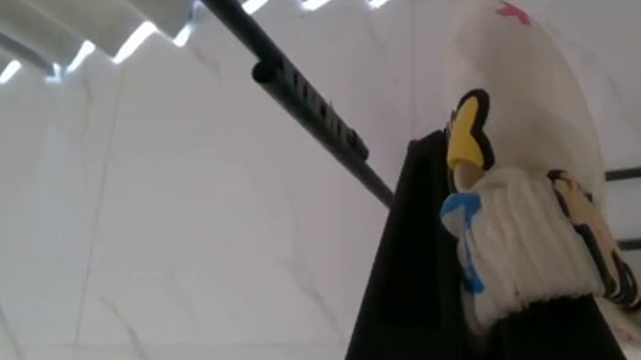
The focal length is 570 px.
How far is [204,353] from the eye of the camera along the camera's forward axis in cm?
127.6

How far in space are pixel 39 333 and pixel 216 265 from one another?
0.468 metres

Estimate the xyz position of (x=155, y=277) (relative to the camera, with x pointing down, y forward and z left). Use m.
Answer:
(0.223, 1.377, 0.368)

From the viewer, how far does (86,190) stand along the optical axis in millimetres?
1524

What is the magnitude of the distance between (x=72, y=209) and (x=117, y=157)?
0.553 ft

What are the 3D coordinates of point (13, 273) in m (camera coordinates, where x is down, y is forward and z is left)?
(0.230, 1.525, 0.745)

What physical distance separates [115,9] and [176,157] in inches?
17.10

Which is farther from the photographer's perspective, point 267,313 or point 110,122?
point 110,122

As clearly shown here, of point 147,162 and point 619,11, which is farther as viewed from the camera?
point 147,162

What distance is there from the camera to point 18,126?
1667 millimetres

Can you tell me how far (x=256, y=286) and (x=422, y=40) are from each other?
674mm

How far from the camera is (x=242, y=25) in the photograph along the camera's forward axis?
1.556 ft

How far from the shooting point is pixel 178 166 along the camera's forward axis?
144.5 centimetres

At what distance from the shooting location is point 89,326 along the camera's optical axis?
1401mm

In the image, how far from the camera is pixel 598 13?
1163mm

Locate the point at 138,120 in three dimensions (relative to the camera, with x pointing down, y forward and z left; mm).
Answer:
(-154, 1529, 455)

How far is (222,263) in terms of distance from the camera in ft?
4.350

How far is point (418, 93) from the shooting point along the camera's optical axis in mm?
1269

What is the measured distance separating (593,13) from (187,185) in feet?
3.359

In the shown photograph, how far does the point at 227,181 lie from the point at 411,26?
572 mm

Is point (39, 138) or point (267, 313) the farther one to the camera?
point (39, 138)
